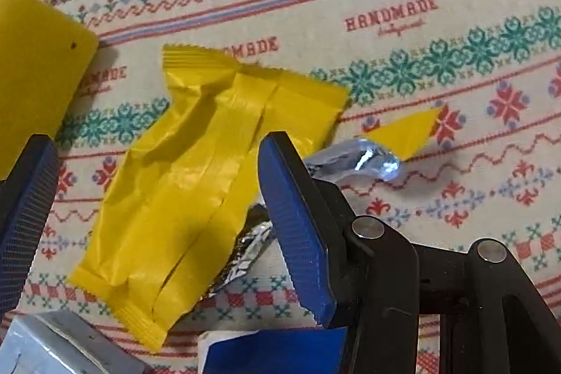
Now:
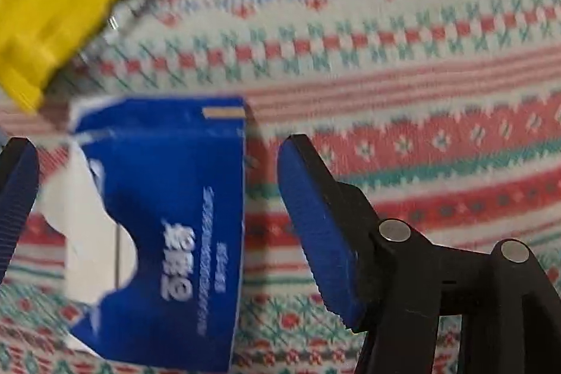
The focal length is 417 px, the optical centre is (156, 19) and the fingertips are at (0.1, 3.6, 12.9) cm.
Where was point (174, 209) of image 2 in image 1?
out of view
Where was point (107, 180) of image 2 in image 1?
out of view
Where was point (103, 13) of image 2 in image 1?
[229, 251]
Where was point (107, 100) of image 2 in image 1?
[237, 331]
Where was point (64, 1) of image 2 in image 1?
[184, 238]
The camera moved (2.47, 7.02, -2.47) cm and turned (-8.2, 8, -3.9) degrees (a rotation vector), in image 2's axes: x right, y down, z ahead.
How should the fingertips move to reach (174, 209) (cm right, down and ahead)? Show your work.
In image 1: out of view, so can't triangulate
Depth ≈ 14.2 cm
Right of the camera ≈ 0.6 cm
Down from the camera ≈ 7.0 cm
Offset = (right, down, depth) − fingertips = (0.6, 7.0, 14.2) − (0.1, 3.6, 12.9) = (0.5, 3.4, 1.3) cm
Between the fingers? no
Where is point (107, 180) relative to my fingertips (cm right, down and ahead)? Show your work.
In image 1: out of view, so can't triangulate
Depth ≈ 15.4 cm
Right of the camera ≈ -1.9 cm
Down from the camera ≈ 6.3 cm
Offset = (right, down, depth) − fingertips = (-1.9, 6.3, 15.4) − (0.1, 3.6, 12.9) = (-2.0, 2.7, 2.5) cm
Between the fingers? no
